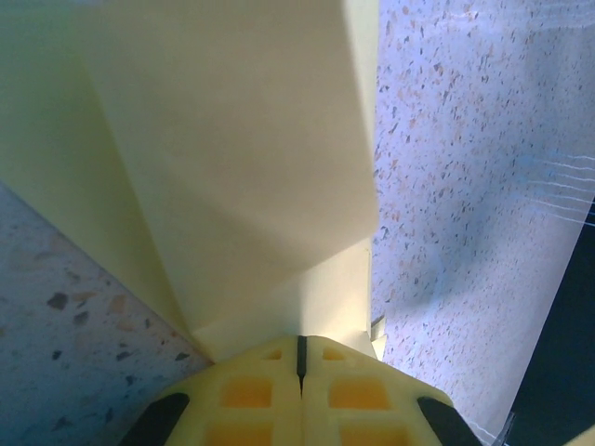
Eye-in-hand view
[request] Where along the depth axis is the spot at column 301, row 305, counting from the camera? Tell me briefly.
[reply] Around 3.5 inches.
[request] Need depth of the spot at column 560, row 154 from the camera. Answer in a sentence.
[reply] The depth is 10.6 inches.
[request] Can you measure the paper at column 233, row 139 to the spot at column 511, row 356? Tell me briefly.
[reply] About 18.0 inches.
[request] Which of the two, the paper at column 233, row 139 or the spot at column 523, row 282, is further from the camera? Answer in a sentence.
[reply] The spot at column 523, row 282 is further away.
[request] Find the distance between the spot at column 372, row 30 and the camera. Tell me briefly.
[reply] Maybe 3.1 inches.
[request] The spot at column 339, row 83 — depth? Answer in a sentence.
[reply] It's about 3.0 inches away.
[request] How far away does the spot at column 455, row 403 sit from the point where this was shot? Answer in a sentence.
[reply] Its depth is about 10.4 inches.
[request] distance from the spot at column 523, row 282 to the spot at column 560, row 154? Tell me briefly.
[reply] Roughly 4.5 inches.
